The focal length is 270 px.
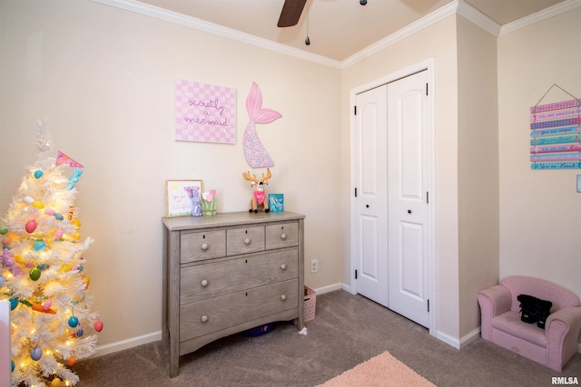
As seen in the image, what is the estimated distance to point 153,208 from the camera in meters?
2.05

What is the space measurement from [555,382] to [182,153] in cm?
294

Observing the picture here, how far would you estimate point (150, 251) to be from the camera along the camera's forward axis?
2.04 m

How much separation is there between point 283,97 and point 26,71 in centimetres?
186

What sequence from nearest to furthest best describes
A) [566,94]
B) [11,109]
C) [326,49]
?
[11,109], [566,94], [326,49]

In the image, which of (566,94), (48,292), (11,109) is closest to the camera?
(48,292)

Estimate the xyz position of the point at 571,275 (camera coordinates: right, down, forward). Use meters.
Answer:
(2.08, 0.61, 1.98)

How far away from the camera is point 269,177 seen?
2.39 metres

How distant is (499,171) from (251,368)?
2.55 m

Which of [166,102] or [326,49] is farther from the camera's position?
[326,49]

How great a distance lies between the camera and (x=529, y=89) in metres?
2.15

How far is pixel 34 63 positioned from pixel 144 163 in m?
0.86

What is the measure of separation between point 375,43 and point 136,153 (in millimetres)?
2343

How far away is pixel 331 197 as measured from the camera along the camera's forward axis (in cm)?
297

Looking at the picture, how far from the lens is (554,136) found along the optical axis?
2041 mm

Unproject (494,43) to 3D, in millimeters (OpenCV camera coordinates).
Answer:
(1752, -1296, 2291)

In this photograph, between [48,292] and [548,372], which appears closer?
[48,292]

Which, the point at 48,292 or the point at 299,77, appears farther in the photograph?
the point at 299,77

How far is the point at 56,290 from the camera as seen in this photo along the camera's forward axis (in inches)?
54.8

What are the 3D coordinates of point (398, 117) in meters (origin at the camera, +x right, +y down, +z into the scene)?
(0.98, -0.69, 2.42)

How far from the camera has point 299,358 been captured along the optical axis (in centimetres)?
187

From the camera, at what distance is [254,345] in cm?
202

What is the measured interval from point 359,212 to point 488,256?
3.80ft
